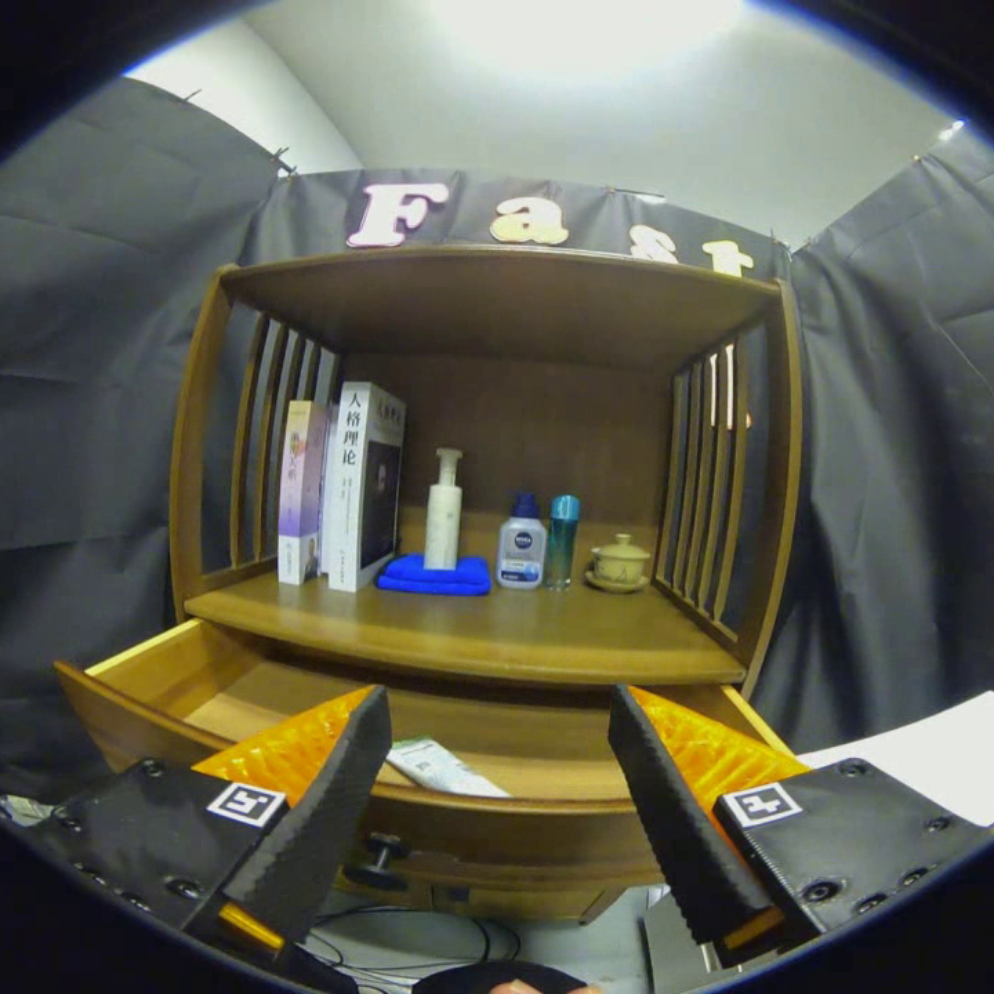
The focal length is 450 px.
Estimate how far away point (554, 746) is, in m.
0.382
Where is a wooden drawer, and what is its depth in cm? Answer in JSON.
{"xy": [196, 688], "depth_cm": 34.2}
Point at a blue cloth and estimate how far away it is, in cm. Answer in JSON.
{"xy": [405, 577], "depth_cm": 53.2}
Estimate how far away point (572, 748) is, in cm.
37.7
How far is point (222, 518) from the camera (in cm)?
85.4
